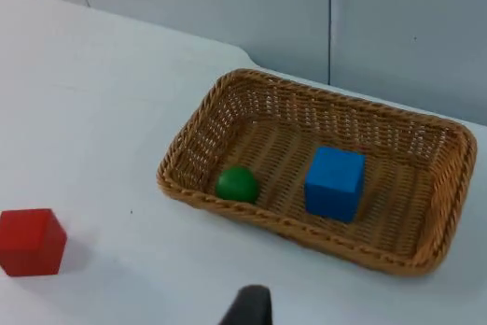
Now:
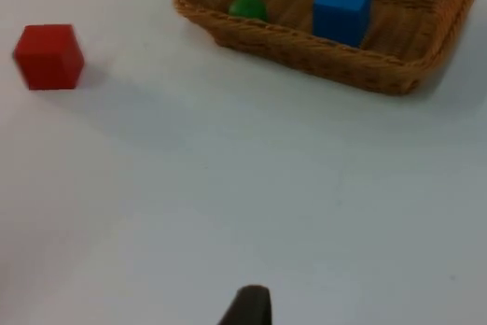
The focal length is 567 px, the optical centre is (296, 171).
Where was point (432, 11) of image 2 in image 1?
[427, 168]
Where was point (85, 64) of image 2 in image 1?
[67, 240]
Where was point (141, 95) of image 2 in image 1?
[125, 281]
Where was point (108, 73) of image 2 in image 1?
[91, 252]
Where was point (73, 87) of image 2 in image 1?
[54, 272]
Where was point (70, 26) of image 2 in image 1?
[48, 210]
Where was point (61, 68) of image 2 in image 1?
[40, 259]
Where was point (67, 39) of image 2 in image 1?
[46, 227]
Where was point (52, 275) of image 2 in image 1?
out of view
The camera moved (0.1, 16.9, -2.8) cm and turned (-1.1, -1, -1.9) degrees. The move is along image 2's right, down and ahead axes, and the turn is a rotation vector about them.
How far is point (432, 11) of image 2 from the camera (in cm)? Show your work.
Match in image 1: (427, 168)
Lens distortion: small
Corrected for the turn = (427, 168) rotated by (1.1, 1, 1.9) degrees = (438, 162)
Shift in y = 162 - 11 = 151 px
Pixels from centre = 162 - 171 = -9 px
Depth = (focal length × move down - pixels from centre × move ahead) / shift = (567 × 16.9 - (-9) × (-2.8)) / 151 = (9582.3 - 25.2) / 151 = 9557.1 / 151 = 63.3 cm
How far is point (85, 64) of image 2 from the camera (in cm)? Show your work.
Match in image 1: (67, 240)
Lens distortion: small
Corrected for the turn = (67, 240) rotated by (1.1, 1, 1.9) degrees = (77, 221)
Shift in y = 221 - 64 = 157 px
Pixels from centre = 221 - 171 = 50 px
Depth = (focal length × move down - pixels from centre × move ahead) / shift = (567 × 16.9 - 50 × (-2.8)) / 157 = (9582.3 - (-140)) / 157 = 9722.3 / 157 = 61.9 cm
